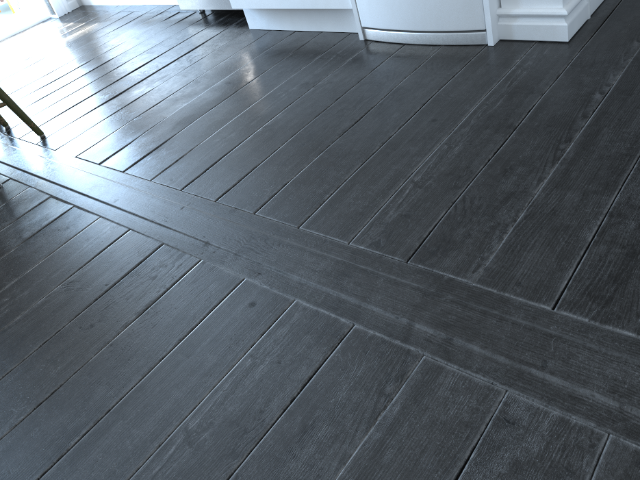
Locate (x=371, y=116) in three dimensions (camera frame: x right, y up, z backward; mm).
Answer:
(174, 416, -2007)

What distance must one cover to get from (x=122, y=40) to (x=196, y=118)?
5.08 ft

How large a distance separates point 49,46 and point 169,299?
3090 millimetres

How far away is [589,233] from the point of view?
134 centimetres

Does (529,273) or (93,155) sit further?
(93,155)

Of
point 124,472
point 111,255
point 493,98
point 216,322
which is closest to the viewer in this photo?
point 124,472

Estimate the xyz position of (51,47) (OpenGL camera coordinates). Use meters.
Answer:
(-1.77, 1.26, -3.84)

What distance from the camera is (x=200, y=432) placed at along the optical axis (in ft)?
3.98

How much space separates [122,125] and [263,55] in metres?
0.72

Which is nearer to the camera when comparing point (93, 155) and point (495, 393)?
point (495, 393)

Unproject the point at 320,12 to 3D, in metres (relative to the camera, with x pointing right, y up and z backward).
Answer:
(0.00, 1.05, -2.70)

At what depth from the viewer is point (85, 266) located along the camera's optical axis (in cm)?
176

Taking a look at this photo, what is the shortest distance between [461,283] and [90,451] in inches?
32.8

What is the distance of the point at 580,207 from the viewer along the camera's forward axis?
1412 mm

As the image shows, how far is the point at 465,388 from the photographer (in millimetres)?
1133

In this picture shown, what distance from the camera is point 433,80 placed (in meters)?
2.09

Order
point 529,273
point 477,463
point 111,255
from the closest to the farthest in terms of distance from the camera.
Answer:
point 477,463 → point 529,273 → point 111,255

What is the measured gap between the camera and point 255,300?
1.46 m

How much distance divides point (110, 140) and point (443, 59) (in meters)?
1.36

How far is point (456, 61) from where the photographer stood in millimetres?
2159

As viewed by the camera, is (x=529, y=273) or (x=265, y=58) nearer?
(x=529, y=273)

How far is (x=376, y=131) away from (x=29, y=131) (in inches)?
68.2

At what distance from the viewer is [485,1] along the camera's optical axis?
208 centimetres
